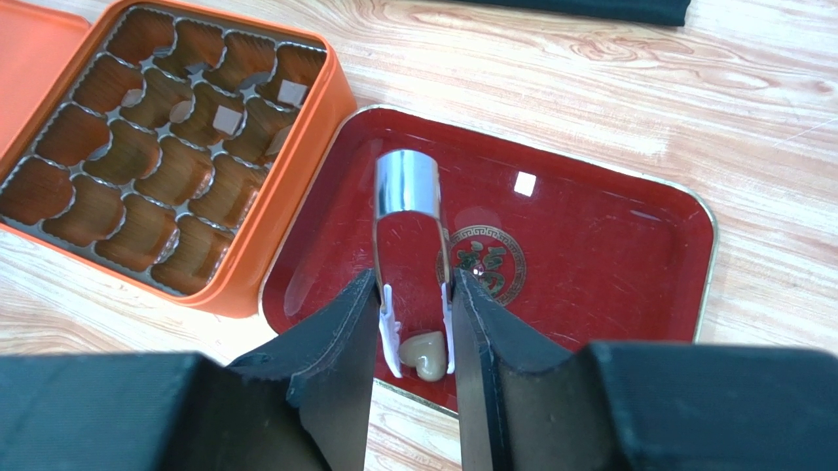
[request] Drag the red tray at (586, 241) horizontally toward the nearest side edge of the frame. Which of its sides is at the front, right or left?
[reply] right
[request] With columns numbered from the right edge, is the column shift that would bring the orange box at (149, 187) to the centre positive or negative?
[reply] negative
